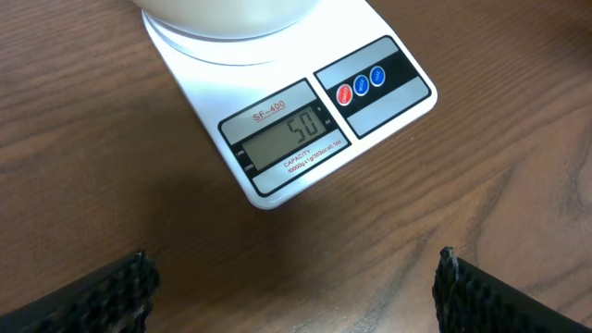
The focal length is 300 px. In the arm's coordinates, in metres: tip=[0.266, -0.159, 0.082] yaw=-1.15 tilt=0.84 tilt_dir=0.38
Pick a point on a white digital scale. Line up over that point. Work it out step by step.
White digital scale: pixel (302, 92)
Where the gripper would land: (288, 280)
Gap right in the image ≈ 0.006 m
Gap up in the image ≈ 0.114 m
Image right, in the arm's axes = (cos(yaw), sin(yaw)) = (cos(-1.15), sin(-1.15)) = (0.408, -0.913)
Image up, in the arm's axes = (-sin(yaw), cos(yaw)) = (0.913, 0.408)
Move = gap right · image right + gap up · image up = 0.006 · (0.408, -0.913) + 0.114 · (0.913, 0.408) = (0.107, 0.041) m
New position = tip + move = (0.266, -0.159) + (0.107, 0.041) = (0.373, -0.118) m
Distance to move = √(0.107² + 0.041²) = 0.115 m
Lined up before the move (within 0.02 m)? 0.115 ≥ 0.02, so no
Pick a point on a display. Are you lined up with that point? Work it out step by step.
Display: pixel (301, 128)
Where the gripper would land: (288, 280)
Gap right in the image ≈ 0.006 m
Gap up in the image ≈ 0.091 m
Image right, in the arm's axes = (cos(yaw), sin(yaw)) = (cos(-1.15), sin(-1.15)) = (0.408, -0.913)
Image up, in the arm's axes = (-sin(yaw), cos(yaw)) = (0.913, 0.408)
Move = gap right · image right + gap up · image up = 0.006 · (0.408, -0.913) + 0.091 · (0.913, 0.408) = (0.086, 0.032) m
New position = tip + move = (0.266, -0.159) + (0.086, 0.032) = (0.352, -0.127) m
Distance to move = √(0.086² + 0.032²) = 0.092 m
Lined up (within 0.02 m)? 0.092 ≥ 0.02, so no
